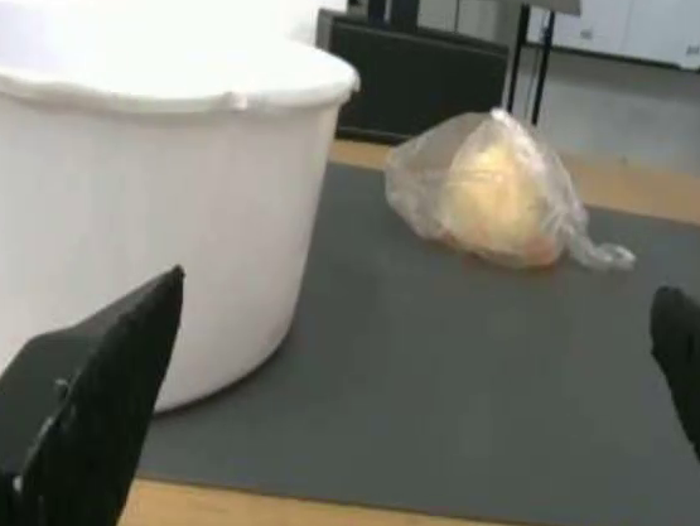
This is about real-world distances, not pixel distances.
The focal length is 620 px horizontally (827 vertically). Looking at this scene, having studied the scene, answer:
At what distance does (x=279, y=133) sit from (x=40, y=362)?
0.439 ft

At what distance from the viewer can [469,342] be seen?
326 millimetres

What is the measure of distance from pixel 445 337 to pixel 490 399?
0.158ft

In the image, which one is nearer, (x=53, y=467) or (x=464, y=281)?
(x=53, y=467)

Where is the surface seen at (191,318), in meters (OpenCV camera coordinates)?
(-0.058, 0.015, 0.226)

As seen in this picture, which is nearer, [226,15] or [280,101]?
[280,101]

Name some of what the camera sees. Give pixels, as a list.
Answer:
- small clear bag [496,194]

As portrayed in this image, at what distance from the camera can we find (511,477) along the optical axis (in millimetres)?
239

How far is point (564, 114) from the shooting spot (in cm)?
299.3

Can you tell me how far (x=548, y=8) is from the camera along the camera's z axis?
1828 millimetres

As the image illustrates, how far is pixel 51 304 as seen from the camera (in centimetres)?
20.1

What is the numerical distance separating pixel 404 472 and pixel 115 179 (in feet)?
0.425

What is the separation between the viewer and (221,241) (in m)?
0.221

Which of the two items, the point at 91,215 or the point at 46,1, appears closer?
the point at 91,215

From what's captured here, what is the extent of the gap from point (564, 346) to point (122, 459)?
0.911 feet

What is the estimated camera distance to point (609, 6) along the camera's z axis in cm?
277.4

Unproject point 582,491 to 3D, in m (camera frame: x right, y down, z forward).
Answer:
(0.092, 0.068, 0.237)

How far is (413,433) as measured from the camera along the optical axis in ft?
0.836
